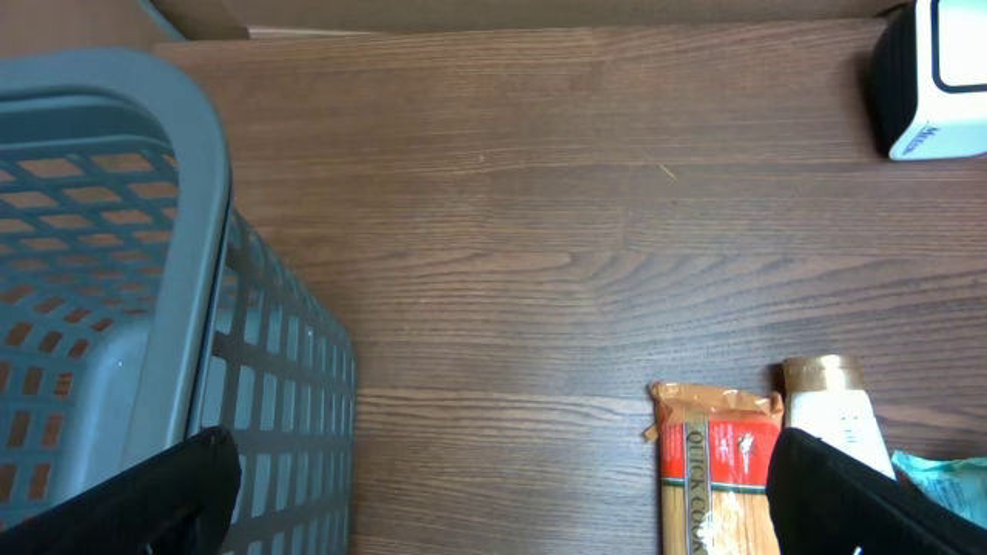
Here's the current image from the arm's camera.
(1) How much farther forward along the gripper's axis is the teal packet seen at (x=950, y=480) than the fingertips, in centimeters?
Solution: Around 17.0 centimeters forward.
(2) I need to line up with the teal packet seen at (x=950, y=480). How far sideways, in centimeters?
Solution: Close to 30.6 centimeters right.
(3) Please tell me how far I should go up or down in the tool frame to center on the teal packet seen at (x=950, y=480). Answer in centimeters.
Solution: The gripper should go 19.6 centimeters down.
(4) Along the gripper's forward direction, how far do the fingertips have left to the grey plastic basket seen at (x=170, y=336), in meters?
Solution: Roughly 0.054 meters.
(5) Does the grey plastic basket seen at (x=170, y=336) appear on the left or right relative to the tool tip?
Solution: From what I can see, left.
